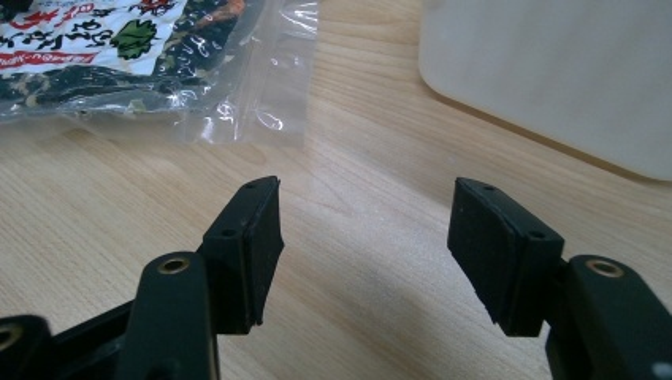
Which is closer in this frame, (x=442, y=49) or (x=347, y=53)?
(x=442, y=49)

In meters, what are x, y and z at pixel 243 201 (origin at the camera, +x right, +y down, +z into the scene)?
(-0.022, 0.003, 0.084)

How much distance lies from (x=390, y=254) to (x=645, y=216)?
10.6 cm

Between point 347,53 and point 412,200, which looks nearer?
point 412,200

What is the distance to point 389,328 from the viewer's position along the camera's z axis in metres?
0.122

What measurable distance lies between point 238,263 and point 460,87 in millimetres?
137

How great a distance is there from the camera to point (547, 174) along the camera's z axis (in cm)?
15.2

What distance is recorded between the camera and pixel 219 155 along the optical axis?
167mm

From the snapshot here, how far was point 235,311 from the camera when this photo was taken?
73 mm

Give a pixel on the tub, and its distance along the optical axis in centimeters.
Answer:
(555, 75), 13.2 centimeters

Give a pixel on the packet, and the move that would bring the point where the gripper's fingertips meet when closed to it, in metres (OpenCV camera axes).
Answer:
(135, 54), offset (-0.115, -0.079, 0.070)

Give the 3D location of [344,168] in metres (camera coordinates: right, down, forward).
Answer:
(0.004, -0.010, 0.159)

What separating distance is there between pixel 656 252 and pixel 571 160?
47 mm

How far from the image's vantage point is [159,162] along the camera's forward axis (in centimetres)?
16.7

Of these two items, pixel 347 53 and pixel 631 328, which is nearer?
pixel 631 328

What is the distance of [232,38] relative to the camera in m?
0.195

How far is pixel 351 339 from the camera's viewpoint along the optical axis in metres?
0.121

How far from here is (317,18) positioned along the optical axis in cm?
22.0
